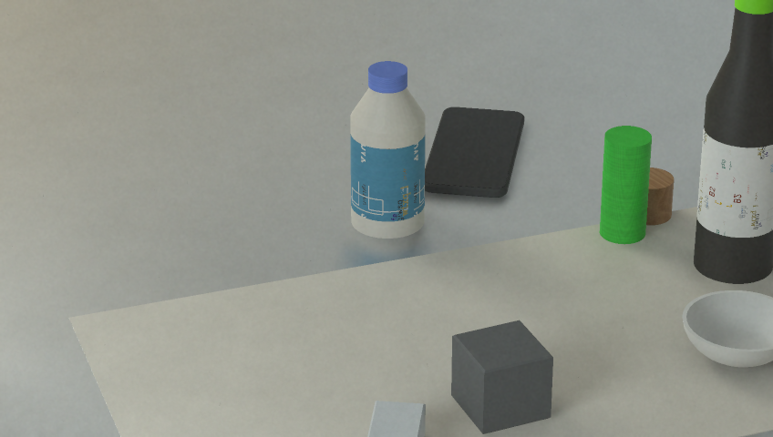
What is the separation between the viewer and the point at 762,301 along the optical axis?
163.0 centimetres

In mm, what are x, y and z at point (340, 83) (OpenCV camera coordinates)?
(-41, -120, 2002)

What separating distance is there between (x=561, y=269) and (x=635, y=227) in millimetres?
73

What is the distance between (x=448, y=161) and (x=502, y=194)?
0.063 meters

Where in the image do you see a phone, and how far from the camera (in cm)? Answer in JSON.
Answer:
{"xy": [474, 152], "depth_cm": 186.8}

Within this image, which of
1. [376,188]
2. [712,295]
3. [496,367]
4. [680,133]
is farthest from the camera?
[680,133]

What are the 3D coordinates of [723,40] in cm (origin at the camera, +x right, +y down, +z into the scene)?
(31.0, -16.4, 208.2)

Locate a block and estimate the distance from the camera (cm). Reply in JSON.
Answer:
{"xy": [501, 376], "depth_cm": 150.5}

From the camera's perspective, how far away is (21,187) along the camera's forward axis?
1.832 m

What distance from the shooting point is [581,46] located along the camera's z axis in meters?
2.069

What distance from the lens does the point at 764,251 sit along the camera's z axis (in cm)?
169.1

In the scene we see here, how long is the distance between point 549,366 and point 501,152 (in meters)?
0.383

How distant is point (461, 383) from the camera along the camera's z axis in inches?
60.64

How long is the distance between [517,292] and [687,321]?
0.141 metres

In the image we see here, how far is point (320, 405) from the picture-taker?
155.4 centimetres

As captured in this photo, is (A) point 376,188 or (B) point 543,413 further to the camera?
(A) point 376,188

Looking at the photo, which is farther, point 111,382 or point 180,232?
point 180,232

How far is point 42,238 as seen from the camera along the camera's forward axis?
175.9 centimetres

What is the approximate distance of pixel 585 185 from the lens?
6.023 feet
